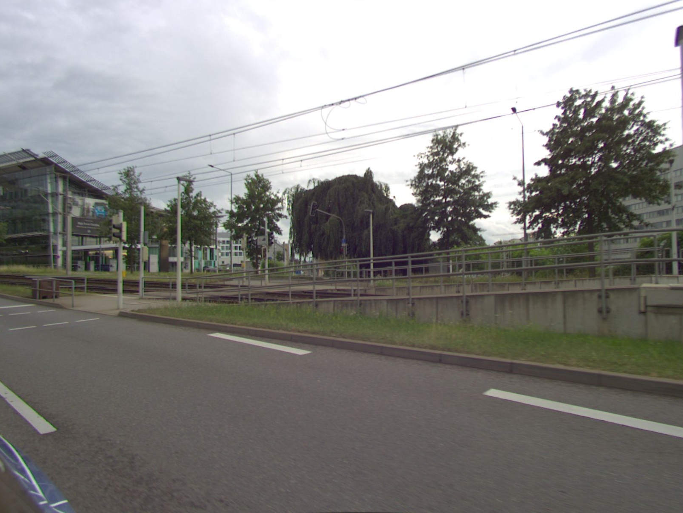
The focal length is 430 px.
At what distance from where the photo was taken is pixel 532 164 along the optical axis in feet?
92.7

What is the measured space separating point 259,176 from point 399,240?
17.5m

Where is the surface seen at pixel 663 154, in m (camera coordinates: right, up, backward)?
(19.07, 5.87, -24.31)

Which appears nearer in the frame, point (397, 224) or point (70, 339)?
point (70, 339)

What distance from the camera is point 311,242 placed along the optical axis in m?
41.0

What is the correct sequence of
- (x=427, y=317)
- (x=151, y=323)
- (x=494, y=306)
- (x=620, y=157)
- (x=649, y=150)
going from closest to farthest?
1. (x=494, y=306)
2. (x=427, y=317)
3. (x=151, y=323)
4. (x=620, y=157)
5. (x=649, y=150)

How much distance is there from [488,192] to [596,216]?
785cm

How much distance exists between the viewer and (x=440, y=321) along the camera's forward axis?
27.7 ft

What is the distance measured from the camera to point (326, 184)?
137 ft

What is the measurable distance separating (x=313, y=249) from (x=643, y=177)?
2673 cm

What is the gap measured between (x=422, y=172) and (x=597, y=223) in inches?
519

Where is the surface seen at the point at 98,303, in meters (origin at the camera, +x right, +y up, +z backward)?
(-9.48, -1.79, -17.16)

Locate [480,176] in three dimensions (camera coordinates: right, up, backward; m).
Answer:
(9.98, 5.54, -29.94)

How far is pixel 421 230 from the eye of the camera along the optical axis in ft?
112

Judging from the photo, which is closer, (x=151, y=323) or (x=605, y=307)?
(x=605, y=307)

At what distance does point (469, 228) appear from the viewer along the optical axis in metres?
32.5

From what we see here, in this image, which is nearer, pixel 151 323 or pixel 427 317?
pixel 427 317

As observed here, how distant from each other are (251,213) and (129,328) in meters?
33.3

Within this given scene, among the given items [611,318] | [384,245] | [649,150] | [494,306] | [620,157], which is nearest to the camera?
[611,318]

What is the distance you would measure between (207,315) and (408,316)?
5.22m

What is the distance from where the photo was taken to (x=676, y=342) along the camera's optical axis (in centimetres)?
596

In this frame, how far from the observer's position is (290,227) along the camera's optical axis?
41.3 meters

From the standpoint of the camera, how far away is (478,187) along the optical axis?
30.3 m
